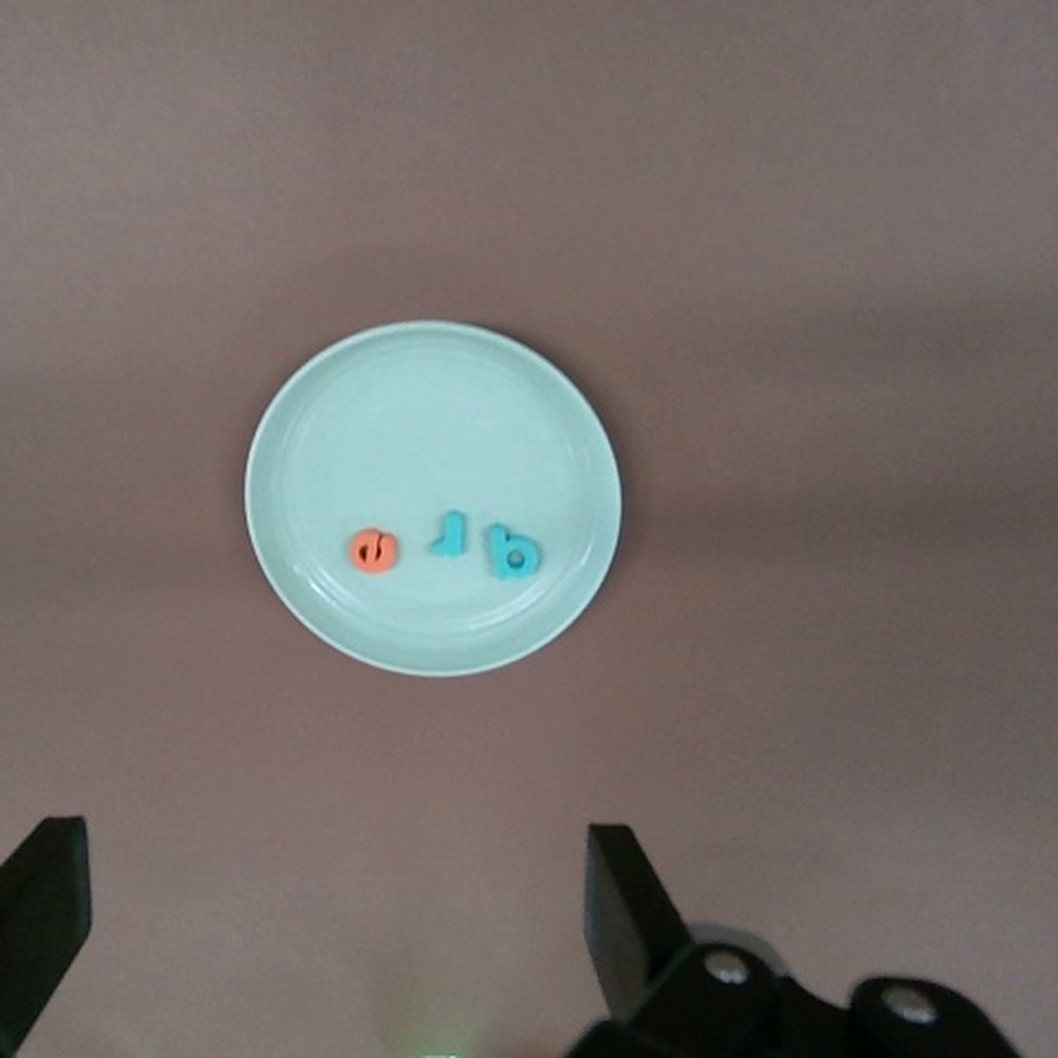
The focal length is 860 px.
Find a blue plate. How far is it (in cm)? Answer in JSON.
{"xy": [433, 439], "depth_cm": 45.8}
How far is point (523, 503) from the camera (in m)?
0.465
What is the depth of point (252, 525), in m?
0.464
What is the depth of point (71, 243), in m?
0.446
